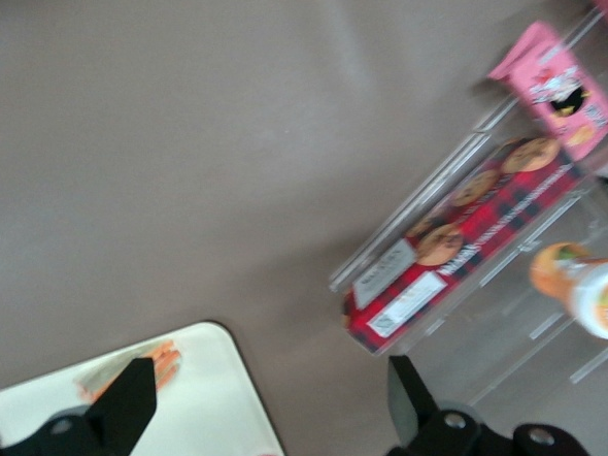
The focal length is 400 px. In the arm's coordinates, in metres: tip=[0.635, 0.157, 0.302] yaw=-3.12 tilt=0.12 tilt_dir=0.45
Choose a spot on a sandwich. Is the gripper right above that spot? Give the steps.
Sandwich: at (163, 353)
Spot straight below the gripper: (322, 221)
Gap right in the picture ≈ -0.206 m
Gap up in the picture ≈ -0.169 m
Picture right, in the arm's axes = (cos(yaw), sin(yaw)) = (cos(-3.12), sin(-3.12)) = (-1.000, -0.022)
Picture up, in the arm's axes = (-sin(yaw), cos(yaw)) = (0.022, -1.000)
Move = gap right × picture right + gap up × picture up = -0.206 × (-1.000, -0.022) + (-0.169) × (0.022, -1.000) = (0.202, 0.174) m
New position = tip + move = (0.635, 0.157) + (0.202, 0.174) = (0.837, 0.331) m
Length of the move = √(0.202² + 0.174²) = 0.267 m
Lined up (within 0.02 m)? 0.267 ≥ 0.02, so no
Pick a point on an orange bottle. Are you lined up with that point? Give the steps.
Orange bottle: at (584, 293)
Spot straight below the gripper: (322, 221)
Gap right in the picture ≈ 0.197 m
Gap up in the picture ≈ -0.024 m
Picture right, in the arm's axes = (cos(yaw), sin(yaw)) = (cos(-3.12), sin(-3.12)) = (-1.000, -0.022)
Picture up, in the arm's axes = (-sin(yaw), cos(yaw)) = (0.022, -1.000)
Move = gap right × picture right + gap up × picture up = 0.197 × (-1.000, -0.022) + (-0.024) × (0.022, -1.000) = (-0.198, 0.020) m
New position = tip + move = (0.635, 0.157) + (-0.198, 0.020) = (0.437, 0.177) m
Length of the move = √((-0.198)² + 0.020²) = 0.199 m
Lined up (within 0.02 m)? 0.199 ≥ 0.02, so no
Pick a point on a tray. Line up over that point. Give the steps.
Tray: at (208, 413)
Spot straight below the gripper: (322, 221)
Gap right in the picture ≈ -0.154 m
Gap up in the picture ≈ -0.254 m
Picture right, in the arm's axes = (cos(yaw), sin(yaw)) = (cos(-3.12), sin(-3.12)) = (-1.000, -0.022)
Picture up, in the arm's axes = (-sin(yaw), cos(yaw)) = (0.022, -1.000)
Move = gap right × picture right + gap up × picture up = -0.154 × (-1.000, -0.022) + (-0.254) × (0.022, -1.000) = (0.148, 0.257) m
New position = tip + move = (0.635, 0.157) + (0.148, 0.257) = (0.783, 0.414) m
Length of the move = √(0.148² + 0.257²) = 0.297 m
Already lined up (within 0.02 m)? 0.297 ≥ 0.02, so no
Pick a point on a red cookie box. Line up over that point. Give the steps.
Red cookie box: at (461, 239)
Spot straight below the gripper: (322, 221)
Gap right in the picture ≈ 0.124 m
Gap up in the picture ≈ 0.003 m
Picture right, in the arm's axes = (cos(yaw), sin(yaw)) = (cos(-3.12), sin(-3.12)) = (-1.000, -0.022)
Picture up, in the arm's axes = (-sin(yaw), cos(yaw)) = (0.022, -1.000)
Move = gap right × picture right + gap up × picture up = 0.124 × (-1.000, -0.022) + 0.003 × (0.022, -1.000) = (-0.124, -0.006) m
New position = tip + move = (0.635, 0.157) + (-0.124, -0.006) = (0.511, 0.151) m
Length of the move = √((-0.124)² + (-0.006)²) = 0.124 m
Already lined up (within 0.02 m)? 0.124 ≥ 0.02, so no
